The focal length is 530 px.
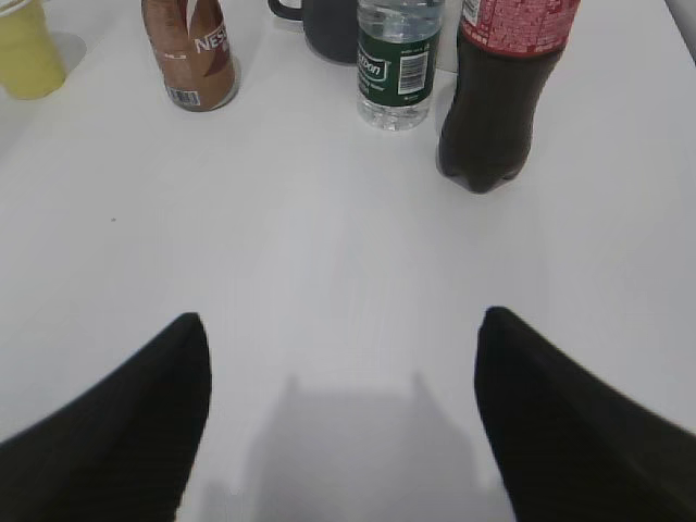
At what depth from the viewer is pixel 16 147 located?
40.4 centimetres

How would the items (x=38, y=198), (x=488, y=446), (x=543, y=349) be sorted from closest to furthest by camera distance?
1. (x=543, y=349)
2. (x=488, y=446)
3. (x=38, y=198)

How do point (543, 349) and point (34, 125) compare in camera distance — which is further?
point (34, 125)

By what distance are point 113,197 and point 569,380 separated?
1.152ft

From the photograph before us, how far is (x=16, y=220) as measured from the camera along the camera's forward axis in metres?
0.362

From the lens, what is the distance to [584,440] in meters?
0.073

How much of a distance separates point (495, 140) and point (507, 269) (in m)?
0.080

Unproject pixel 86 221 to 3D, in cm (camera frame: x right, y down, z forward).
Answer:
(-17.6, -1.3, 35.9)

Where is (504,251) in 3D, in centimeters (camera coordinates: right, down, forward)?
(9.7, 0.7, 33.7)

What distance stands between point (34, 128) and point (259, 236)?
0.701 ft

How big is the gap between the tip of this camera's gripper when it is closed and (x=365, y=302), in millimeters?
197

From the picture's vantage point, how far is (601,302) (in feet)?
1.031

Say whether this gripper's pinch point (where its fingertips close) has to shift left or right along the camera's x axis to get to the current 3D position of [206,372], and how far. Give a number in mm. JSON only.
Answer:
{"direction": "left", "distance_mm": 30}

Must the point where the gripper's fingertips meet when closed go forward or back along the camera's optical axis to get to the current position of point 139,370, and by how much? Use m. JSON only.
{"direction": "back", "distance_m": 0.029}

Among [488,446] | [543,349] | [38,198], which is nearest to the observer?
[543,349]

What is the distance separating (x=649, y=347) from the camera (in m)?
0.297

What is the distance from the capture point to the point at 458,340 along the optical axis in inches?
11.88

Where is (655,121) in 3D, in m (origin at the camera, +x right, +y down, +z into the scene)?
(0.229, -0.090, 0.404)

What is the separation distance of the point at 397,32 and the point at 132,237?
21.7 centimetres

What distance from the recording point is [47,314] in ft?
1.044

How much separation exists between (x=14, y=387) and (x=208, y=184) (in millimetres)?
168

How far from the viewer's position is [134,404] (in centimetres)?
8.3

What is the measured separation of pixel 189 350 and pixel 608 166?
35.4cm

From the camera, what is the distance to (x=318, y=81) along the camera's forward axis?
443mm

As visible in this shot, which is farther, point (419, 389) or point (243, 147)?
point (243, 147)

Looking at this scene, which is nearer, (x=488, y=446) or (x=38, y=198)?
(x=488, y=446)

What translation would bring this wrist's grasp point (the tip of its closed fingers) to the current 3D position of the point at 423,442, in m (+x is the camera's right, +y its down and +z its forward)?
(0.038, 0.076, 0.149)
